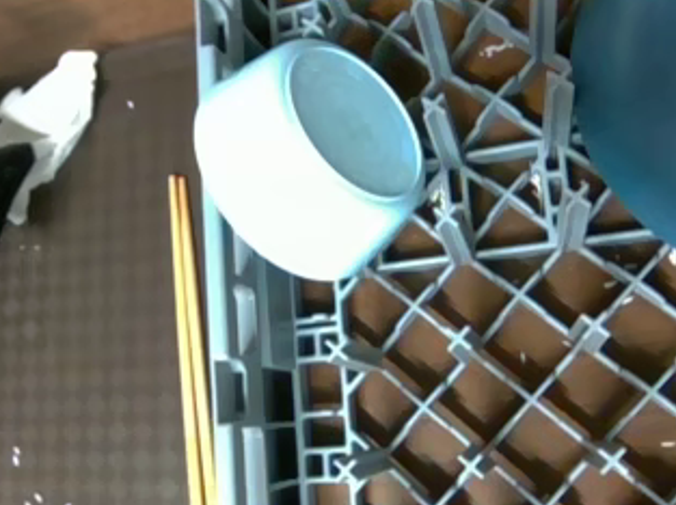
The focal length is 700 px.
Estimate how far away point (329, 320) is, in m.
0.40
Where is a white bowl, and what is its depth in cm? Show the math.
Pixel: (307, 141)
Endpoints: (245, 67), (379, 250)
Size in the image = √((379 - 245)² + (250 - 67)²) = 227 px
Physical size ≈ 10.3 cm
Distance = focal length × physical size / size in the image = 700 × 10.3 / 227 = 31.8 cm
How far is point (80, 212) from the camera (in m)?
0.48
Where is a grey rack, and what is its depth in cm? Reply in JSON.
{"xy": [508, 160], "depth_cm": 37.6}
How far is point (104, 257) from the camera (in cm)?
47.1
